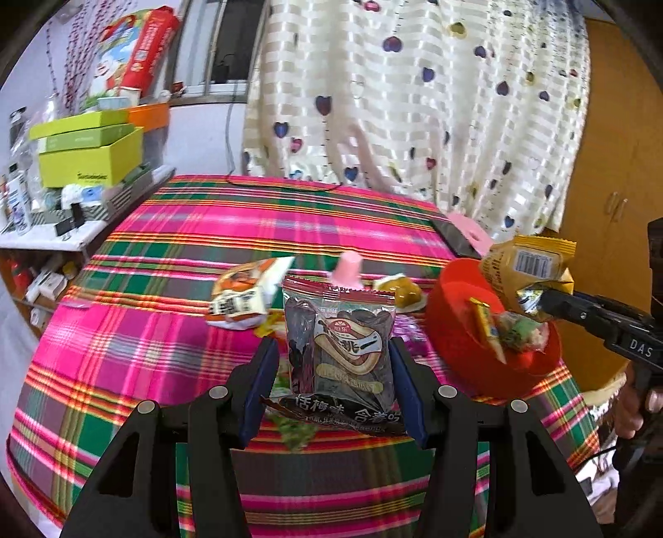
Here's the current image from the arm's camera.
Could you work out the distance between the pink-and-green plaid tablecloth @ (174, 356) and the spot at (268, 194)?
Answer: approx. 0.42 m
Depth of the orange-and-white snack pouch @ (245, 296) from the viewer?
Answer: approx. 0.21 m
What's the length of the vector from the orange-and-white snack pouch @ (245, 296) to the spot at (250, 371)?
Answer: approx. 0.13 m
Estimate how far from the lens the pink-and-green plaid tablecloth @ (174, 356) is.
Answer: approx. 0.20 m
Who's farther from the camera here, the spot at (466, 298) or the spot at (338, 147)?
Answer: the spot at (338, 147)
